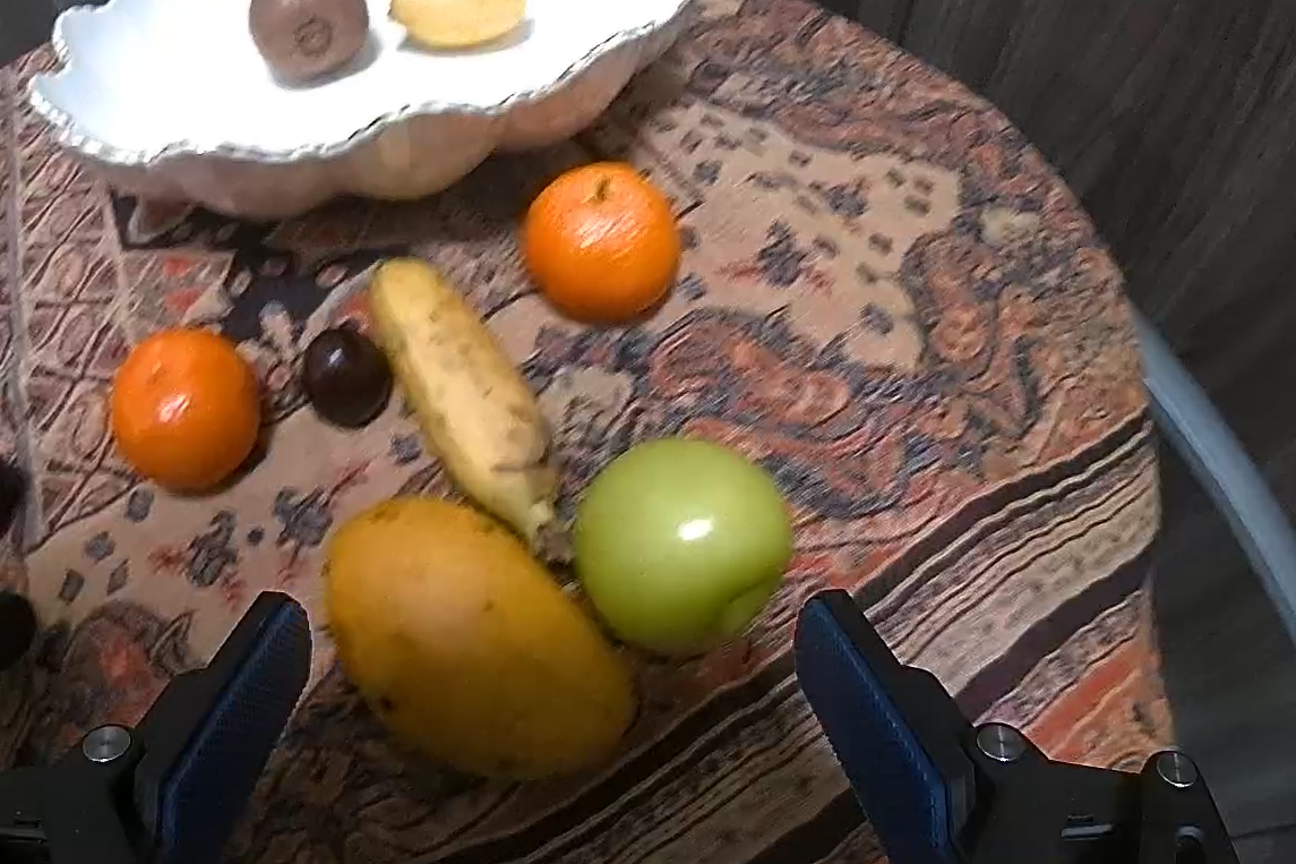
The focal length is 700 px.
Q: If the left half of the photo were blacked out, could you still see the kiwi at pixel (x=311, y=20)?
1: no
2: yes
A: 1: no
Q: If each object's y is its pixel distance from the top edge of the image, which is farther from zero, the banana or the kiwi?
1: the kiwi
2: the banana
A: 2: the banana
